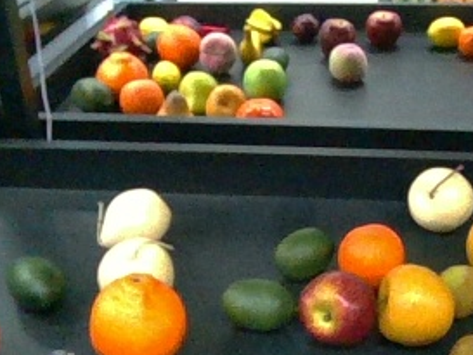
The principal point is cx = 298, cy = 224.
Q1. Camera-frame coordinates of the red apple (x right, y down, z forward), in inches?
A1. (1.6, 3.3, 28.0)

